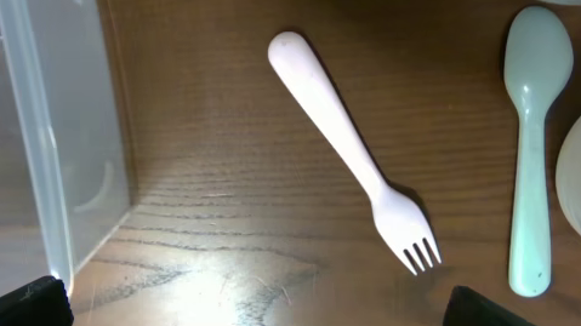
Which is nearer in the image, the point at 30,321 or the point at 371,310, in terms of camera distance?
the point at 30,321

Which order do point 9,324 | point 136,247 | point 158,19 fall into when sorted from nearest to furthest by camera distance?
point 9,324
point 158,19
point 136,247

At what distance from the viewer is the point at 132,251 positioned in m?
0.234

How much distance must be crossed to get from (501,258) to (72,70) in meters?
0.273

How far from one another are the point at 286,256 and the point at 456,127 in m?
0.121

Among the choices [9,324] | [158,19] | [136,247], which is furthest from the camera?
[136,247]

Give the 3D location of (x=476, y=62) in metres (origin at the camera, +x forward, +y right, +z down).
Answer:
(0.223, 0.099, -0.054)

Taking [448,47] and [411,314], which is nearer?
[448,47]

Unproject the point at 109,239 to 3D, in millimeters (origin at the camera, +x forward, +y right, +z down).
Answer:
(233, -112, 47)

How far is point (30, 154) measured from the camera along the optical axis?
8.74 inches

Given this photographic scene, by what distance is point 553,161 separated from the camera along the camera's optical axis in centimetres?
23.2

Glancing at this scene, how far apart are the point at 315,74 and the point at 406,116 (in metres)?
0.056

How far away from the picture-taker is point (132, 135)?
0.223m

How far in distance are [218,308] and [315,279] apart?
0.064 meters

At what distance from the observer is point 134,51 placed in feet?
0.706

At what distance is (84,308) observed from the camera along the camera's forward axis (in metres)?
0.240

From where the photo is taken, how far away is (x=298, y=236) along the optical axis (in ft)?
0.775

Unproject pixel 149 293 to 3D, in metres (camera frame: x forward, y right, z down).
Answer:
(0.239, -0.089, 0.083)

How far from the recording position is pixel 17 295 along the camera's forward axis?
3.06 inches

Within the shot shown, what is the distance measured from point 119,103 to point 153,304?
0.127 meters

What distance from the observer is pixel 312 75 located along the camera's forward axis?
215 millimetres

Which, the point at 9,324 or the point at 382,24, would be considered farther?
the point at 382,24

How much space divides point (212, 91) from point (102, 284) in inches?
5.54
